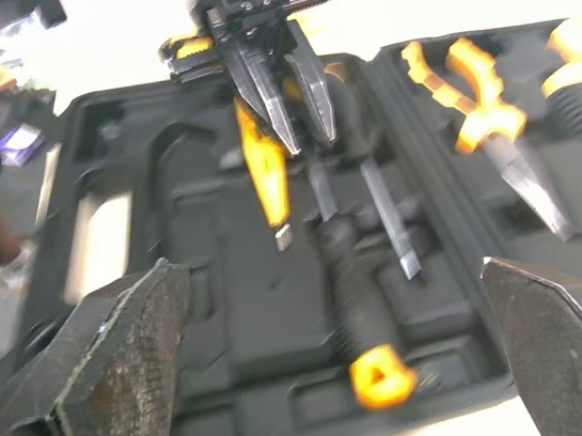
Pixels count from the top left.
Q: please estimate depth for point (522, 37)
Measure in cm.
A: Close to 27.8 cm.
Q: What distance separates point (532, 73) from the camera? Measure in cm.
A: It's about 25.2 cm away.
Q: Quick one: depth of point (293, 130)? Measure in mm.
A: 238 mm from the camera.
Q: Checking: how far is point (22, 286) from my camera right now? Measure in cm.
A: That's 17.7 cm.
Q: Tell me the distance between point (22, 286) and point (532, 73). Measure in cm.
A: 29.6 cm or so.
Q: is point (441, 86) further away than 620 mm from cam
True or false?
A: False
